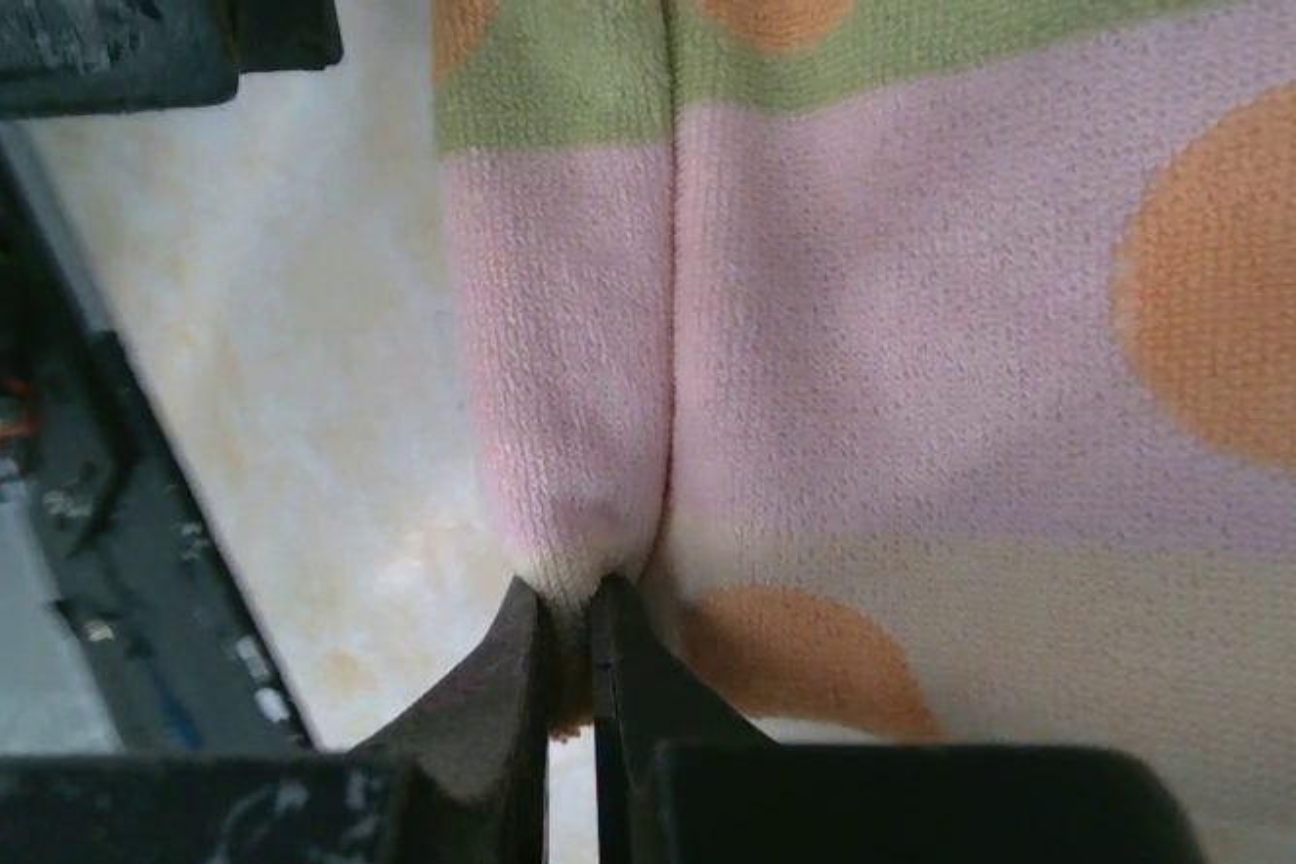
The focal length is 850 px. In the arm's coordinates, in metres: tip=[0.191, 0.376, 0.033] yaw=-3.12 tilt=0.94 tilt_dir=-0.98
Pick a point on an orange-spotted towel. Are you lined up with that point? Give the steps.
Orange-spotted towel: at (950, 274)
Where the gripper would land if it went straight down: (619, 579)
Error right in the picture ≈ 0.057 m
Error up in the picture ≈ 0.052 m
Picture right, in the arm's axes = (cos(yaw), sin(yaw)) = (cos(-3.12), sin(-3.12)) = (-1.000, -0.022)
Picture up, in the arm's axes = (-sin(yaw), cos(yaw)) = (0.022, -1.000)
Move = error right × picture right + error up × picture up = 0.057 × (-1.000, -0.022) + 0.052 × (0.022, -1.000) = (-0.056, -0.053) m
New position = tip + move = (0.191, 0.376) + (-0.056, -0.053) = (0.135, 0.323) m
Length of the move = √((-0.056)² + (-0.053)²) = 0.077 m
Lined up (within 0.02 m)? 0.077 ≥ 0.02, so no
